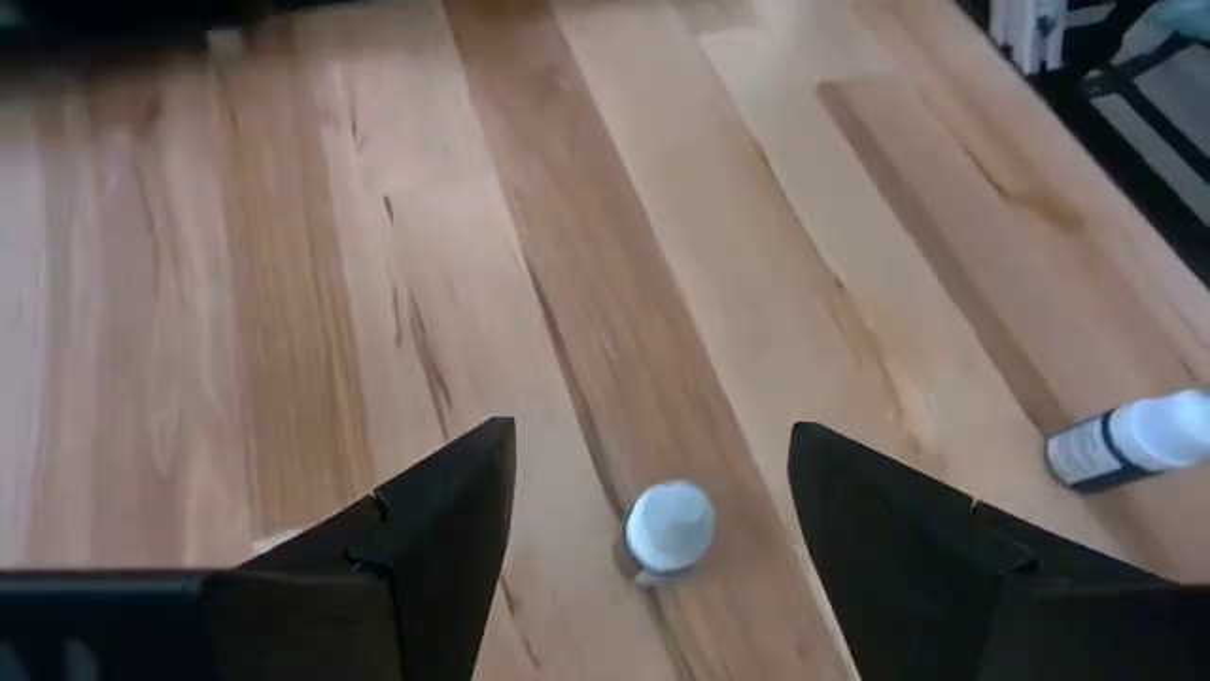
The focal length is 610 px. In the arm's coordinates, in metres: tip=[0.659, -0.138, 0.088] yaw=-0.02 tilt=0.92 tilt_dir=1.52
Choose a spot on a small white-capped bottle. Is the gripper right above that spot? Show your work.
Small white-capped bottle: pixel (1144, 437)
Spot straight below the gripper: (655, 490)
Error right in the picture: about 0.124 m
Error up in the picture: about 0.019 m
Picture right, in the arm's axes = (cos(yaw), sin(yaw)) = (cos(-0.02), sin(-0.02)) = (1.000, -0.020)
Picture up, in the arm's axes = (-sin(yaw), cos(yaw)) = (0.020, 1.000)
Move = error right * picture right + error up * picture up = 0.124 * (1.000, -0.020) + 0.019 * (0.020, 1.000) = (0.124, 0.017) m
Goal = tip + move = (0.659, -0.138) + (0.124, 0.017) = (0.783, -0.121) m
Distance to move = sqrt(0.124^2 + 0.017^2) = 0.125 m
Lined up (within 0.02 m)? 0.125 >= 0.02, so no
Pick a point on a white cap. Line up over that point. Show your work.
White cap: pixel (670, 521)
Spot straight below the gripper: (655, 490)
Error right in the picture: about 0.002 m
Error up in the picture: about -0.007 m
Picture right, in the arm's axes = (cos(yaw), sin(yaw)) = (cos(-0.02), sin(-0.02)) = (1.000, -0.020)
Picture up, in the arm's axes = (-sin(yaw), cos(yaw)) = (0.020, 1.000)
Move = error right * picture right + error up * picture up = 0.002 * (1.000, -0.020) + (-0.007) * (0.020, 1.000) = (0.002, -0.007) m
Goal = tip + move = (0.659, -0.138) + (0.002, -0.007) = (0.661, -0.145) m
Distance to move = sqrt(0.002^2 + (-0.007)^2) = 0.007 m
Lined up to begin with (within 0.02 m)? 0.007 < 0.02, so yes
